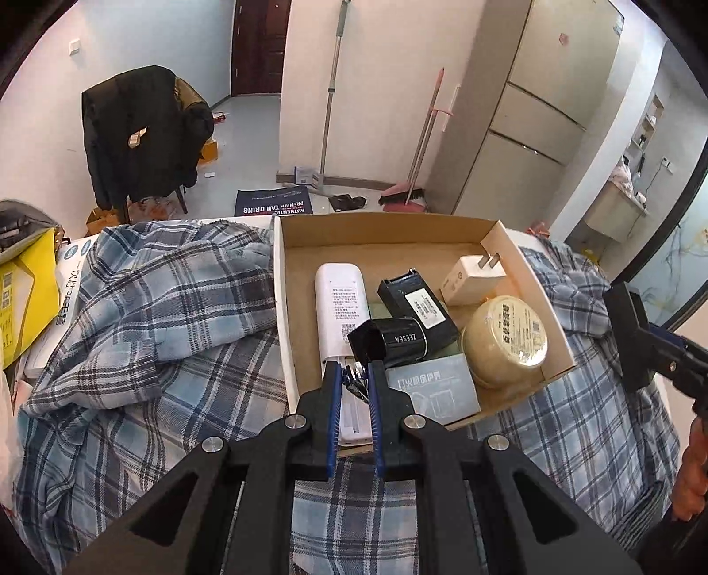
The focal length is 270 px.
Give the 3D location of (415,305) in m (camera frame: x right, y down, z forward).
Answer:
(0.046, 0.005, 0.199)

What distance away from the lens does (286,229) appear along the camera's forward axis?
22.3 cm

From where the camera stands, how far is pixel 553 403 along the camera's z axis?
0.200m

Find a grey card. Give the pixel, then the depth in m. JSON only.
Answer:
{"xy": [432, 389], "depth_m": 0.166}

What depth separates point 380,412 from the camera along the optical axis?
85mm

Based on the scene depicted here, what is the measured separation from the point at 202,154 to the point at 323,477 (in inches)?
84.91

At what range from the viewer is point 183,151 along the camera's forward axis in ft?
2.986

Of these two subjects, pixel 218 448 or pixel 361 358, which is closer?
pixel 218 448

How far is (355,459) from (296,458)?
0.364 feet

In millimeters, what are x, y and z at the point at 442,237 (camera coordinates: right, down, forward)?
(95, -66, 275)

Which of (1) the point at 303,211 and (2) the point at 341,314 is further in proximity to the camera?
(1) the point at 303,211

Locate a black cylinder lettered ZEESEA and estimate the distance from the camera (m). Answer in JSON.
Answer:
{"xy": [394, 343], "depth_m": 0.161}

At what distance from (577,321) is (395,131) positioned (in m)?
1.439

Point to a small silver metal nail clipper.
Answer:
[354, 384]

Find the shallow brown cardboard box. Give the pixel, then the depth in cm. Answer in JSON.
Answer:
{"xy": [381, 230], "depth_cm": 25.0}

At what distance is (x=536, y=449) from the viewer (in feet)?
0.561

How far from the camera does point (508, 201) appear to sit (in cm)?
116.7

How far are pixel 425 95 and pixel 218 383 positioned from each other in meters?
1.566

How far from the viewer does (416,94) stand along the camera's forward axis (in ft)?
3.681

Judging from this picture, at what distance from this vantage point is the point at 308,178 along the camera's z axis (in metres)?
1.517

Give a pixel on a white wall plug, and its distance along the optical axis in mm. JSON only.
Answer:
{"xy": [471, 281], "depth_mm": 208}

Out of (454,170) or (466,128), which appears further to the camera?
(454,170)

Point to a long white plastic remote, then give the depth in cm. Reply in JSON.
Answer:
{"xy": [341, 305], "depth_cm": 20.1}
